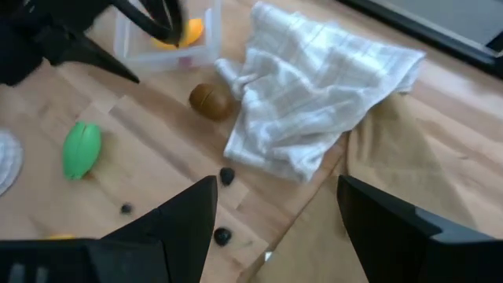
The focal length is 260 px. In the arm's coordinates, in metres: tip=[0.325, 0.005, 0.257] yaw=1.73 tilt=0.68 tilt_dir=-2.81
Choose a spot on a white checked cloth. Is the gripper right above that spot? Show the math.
White checked cloth: at (317, 73)
Going straight down, the gripper lands at: (289, 211)
Gap right in the image ≈ 0.048 m
Gap up in the image ≈ 0.195 m
Image right, in the arm's axes = (cos(yaw), sin(yaw)) = (cos(1.73), sin(1.73)) = (-0.159, 0.987)
Image up, in the arm's axes = (-sin(yaw), cos(yaw)) = (-0.987, -0.159)
Move = gap right × image right + gap up × image up = 0.048 × (-0.159, 0.987) + 0.195 × (-0.987, -0.159) = (-0.200, 0.016) m
New position = tip + move = (0.325, 0.005) + (-0.200, 0.016) = (0.125, 0.021) m
Distance to move = √((-0.200)² + 0.016²) = 0.201 m
Lined up (within 0.02 m)? 0.201 ≥ 0.02, so no
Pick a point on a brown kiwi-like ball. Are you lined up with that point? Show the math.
Brown kiwi-like ball: at (212, 101)
Going straight down, the gripper lands at: (289, 211)
Gap right in the image ≈ -0.107 m
Gap up in the image ≈ 0.156 m
Image right, in the arm's axes = (cos(yaw), sin(yaw)) = (cos(1.73), sin(1.73)) = (-0.159, 0.987)
Image up, in the arm's axes = (-sin(yaw), cos(yaw)) = (-0.987, -0.159)
Move = gap right × image right + gap up × image up = -0.107 × (-0.159, 0.987) + 0.156 × (-0.987, -0.159) = (-0.137, -0.130) m
New position = tip + move = (0.325, 0.005) + (-0.137, -0.130) = (0.188, -0.125) m
Distance to move = √((-0.137)² + (-0.130)²) = 0.189 m
Lined up (within 0.02 m)? 0.189 ≥ 0.02, so no
